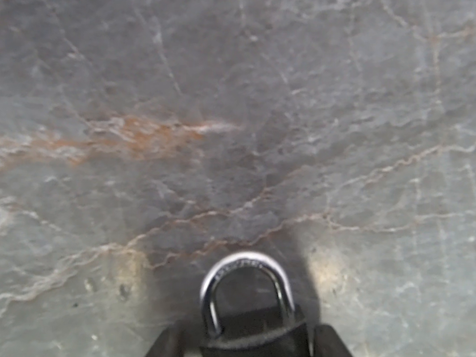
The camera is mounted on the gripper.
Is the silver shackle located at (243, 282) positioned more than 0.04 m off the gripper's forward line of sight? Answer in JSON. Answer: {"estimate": false}
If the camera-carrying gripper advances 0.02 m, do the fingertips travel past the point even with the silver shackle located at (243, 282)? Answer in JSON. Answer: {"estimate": true}
